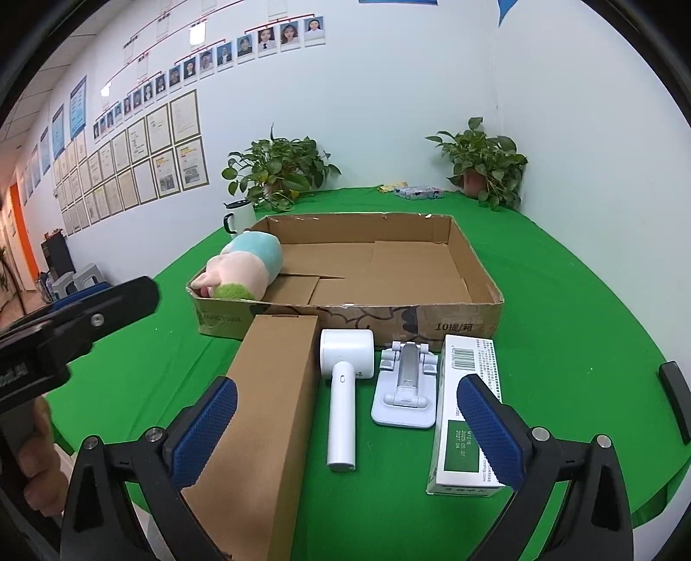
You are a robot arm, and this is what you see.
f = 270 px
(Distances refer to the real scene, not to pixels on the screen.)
Prompt: I'm wondering how far point (317, 283) is from point (320, 242).
Response: 0.189 m

Prompt: Depth reading at point (394, 494)?
Response: 0.197 m

Prompt: depth from camera for point (364, 445)
Response: 0.244 m

Prompt: Is the gap between the camera and point (452, 341) smaller than 0.21 m?
Response: no

Prompt: Depth to point (125, 247), please.
Response: 1.799 m

Prompt: Estimate the extra distance from the camera to point (327, 133) compared with point (320, 242).
Response: 0.503 m

Prompt: camera to point (317, 283) distance pls
Response: 0.492 m

Prompt: What is the direct line distance between point (364, 445) and point (125, 247)?
Response: 2.669 m

